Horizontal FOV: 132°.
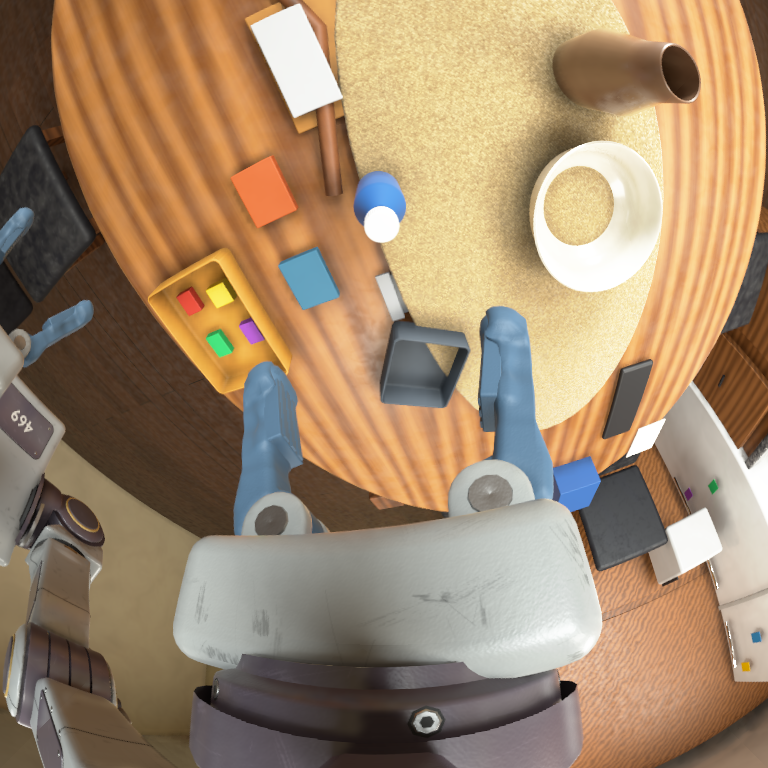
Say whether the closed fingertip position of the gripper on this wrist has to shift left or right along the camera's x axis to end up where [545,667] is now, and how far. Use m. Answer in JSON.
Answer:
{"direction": "right", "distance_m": 0.022}

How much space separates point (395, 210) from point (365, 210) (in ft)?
0.088

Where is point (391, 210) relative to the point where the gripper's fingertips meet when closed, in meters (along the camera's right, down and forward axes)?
(0.007, -0.131, 0.122)

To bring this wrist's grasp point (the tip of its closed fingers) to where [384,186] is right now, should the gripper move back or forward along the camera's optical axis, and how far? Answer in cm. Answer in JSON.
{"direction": "forward", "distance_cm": 15.0}

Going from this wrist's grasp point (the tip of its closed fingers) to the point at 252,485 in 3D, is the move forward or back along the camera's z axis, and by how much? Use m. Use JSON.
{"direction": "back", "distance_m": 0.040}

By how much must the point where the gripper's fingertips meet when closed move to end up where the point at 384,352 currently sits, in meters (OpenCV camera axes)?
(0.002, -0.042, 0.429)

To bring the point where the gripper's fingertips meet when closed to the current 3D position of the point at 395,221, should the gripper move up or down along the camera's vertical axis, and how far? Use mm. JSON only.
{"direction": "up", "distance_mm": 118}

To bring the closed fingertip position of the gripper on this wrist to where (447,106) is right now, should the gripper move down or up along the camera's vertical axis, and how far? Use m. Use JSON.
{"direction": "up", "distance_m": 0.307}

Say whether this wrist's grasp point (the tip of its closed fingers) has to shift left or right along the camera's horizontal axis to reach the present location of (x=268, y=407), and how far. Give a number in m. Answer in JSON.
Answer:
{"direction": "left", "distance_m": 0.037}

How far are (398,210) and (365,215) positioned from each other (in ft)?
0.102

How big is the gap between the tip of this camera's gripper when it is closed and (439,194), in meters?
0.335

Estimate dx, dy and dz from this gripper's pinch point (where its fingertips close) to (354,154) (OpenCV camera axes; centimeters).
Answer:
(-3.3, -25.9, 20.1)

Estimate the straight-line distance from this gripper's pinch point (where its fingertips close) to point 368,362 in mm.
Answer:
445

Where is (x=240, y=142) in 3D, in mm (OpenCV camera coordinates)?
(-177, -297, 306)

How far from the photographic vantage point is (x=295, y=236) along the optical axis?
0.405 metres

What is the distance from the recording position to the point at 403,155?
0.326 metres

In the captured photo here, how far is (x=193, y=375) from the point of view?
5.246 feet

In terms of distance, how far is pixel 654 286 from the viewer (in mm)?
451

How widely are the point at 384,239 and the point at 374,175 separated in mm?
127

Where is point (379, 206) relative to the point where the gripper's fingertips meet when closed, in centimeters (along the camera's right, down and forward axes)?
(-0.3, -13.6, 12.5)
